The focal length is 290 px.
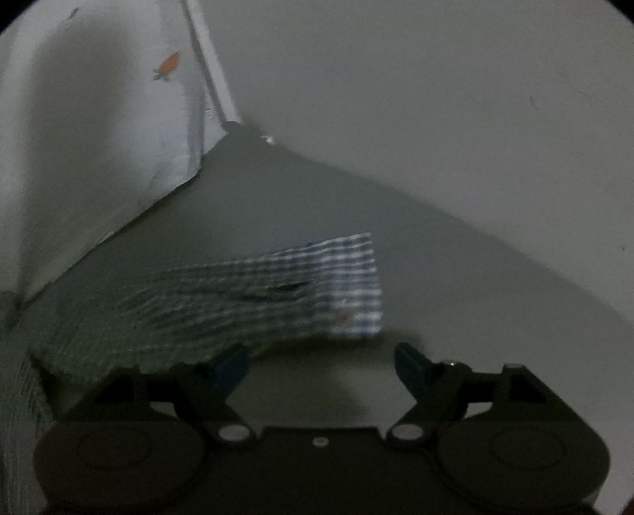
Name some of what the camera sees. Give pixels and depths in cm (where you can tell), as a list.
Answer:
- sheet (99, 139): 36.3 cm
- sleeve (254, 293)

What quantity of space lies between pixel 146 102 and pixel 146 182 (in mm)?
149

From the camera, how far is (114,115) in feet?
1.177

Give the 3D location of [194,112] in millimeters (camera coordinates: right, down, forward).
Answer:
(-234, -298, 439)

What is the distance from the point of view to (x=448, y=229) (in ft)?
0.845

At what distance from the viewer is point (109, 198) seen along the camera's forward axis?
1.382 ft

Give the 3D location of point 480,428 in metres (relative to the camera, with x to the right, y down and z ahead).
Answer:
(0.034, 0.033, 0.051)

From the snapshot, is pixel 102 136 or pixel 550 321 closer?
pixel 550 321

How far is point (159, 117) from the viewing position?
408 millimetres

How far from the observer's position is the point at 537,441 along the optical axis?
43 millimetres

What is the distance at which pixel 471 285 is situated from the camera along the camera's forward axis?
8.29 inches

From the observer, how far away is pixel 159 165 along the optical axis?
0.448m

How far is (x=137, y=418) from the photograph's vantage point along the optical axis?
5.4cm

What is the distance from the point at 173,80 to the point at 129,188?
21.2cm

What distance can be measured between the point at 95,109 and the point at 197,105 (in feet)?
0.646

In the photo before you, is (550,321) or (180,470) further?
(550,321)

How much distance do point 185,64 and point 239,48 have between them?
109 millimetres

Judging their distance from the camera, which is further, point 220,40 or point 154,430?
point 220,40
